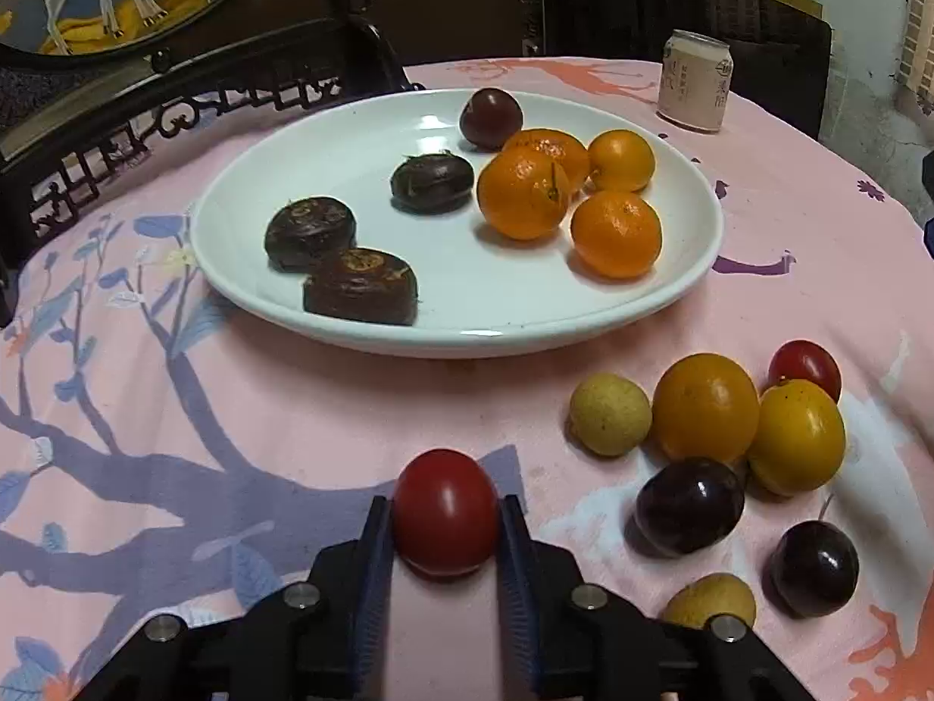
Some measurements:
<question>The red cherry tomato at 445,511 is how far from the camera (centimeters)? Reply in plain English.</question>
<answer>From where the picture was taken, the red cherry tomato at 445,511 is about 10.8 centimeters away.</answer>
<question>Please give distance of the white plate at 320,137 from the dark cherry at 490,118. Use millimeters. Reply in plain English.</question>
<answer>The actual distance between the white plate at 320,137 and the dark cherry at 490,118 is close to 109 millimeters.</answer>
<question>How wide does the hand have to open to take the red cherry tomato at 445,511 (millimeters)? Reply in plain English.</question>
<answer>To grasp the red cherry tomato at 445,511, the gripper must open about 27 millimeters.</answer>
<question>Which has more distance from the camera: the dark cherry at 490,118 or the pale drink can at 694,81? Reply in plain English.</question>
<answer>Comparing the dark cherry at 490,118 and the pale drink can at 694,81, the more distant object is the pale drink can.</answer>
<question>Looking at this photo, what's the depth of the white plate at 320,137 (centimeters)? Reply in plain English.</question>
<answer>Seen from the camera, the white plate at 320,137 lies at a depth of 26.2 centimeters.</answer>
